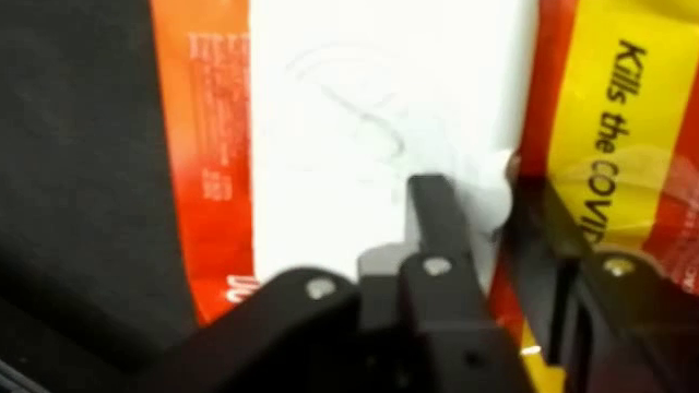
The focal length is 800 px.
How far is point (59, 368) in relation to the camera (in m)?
0.284

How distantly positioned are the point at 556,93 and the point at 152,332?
8.23 inches

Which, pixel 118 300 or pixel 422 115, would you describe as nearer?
pixel 422 115

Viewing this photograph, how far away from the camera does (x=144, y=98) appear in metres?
0.253

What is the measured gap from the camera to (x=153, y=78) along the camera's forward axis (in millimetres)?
246

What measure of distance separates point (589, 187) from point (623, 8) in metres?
0.035

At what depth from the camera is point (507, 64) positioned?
0.486 ft

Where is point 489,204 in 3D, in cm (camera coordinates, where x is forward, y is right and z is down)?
(15.9, 2.8, 0.1)

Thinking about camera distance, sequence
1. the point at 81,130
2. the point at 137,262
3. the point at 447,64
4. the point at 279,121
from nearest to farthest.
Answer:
1. the point at 447,64
2. the point at 279,121
3. the point at 81,130
4. the point at 137,262

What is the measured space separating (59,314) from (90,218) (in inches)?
2.33

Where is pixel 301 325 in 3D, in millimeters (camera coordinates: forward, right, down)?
(110, -6, 18)

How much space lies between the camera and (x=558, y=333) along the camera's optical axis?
0.136m

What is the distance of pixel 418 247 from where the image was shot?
0.459ft

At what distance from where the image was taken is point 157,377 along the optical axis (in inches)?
3.94

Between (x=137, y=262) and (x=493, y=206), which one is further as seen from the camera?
(x=137, y=262)

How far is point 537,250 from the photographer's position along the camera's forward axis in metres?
0.144

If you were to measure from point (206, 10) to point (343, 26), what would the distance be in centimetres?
3.2

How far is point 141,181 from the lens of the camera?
272mm

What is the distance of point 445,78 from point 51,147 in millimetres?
177

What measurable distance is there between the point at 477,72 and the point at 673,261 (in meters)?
0.054

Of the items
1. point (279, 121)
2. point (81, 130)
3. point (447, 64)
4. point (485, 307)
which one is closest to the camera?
point (485, 307)

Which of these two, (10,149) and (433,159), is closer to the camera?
(433,159)

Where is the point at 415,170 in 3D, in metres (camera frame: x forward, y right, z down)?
(0.165, 0.014, -0.005)
